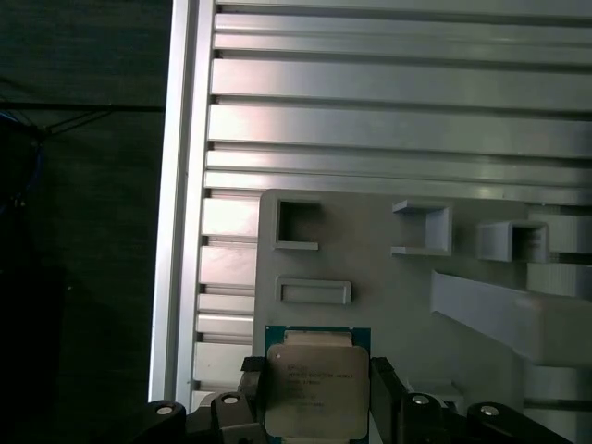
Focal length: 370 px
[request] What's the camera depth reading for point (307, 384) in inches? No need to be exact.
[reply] 6 in
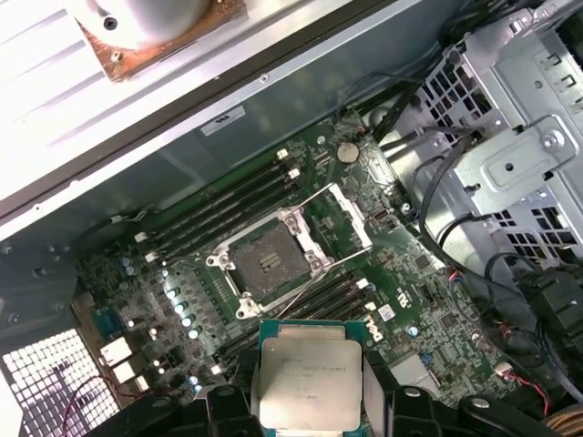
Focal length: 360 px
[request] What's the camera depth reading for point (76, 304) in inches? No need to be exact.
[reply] 12 in
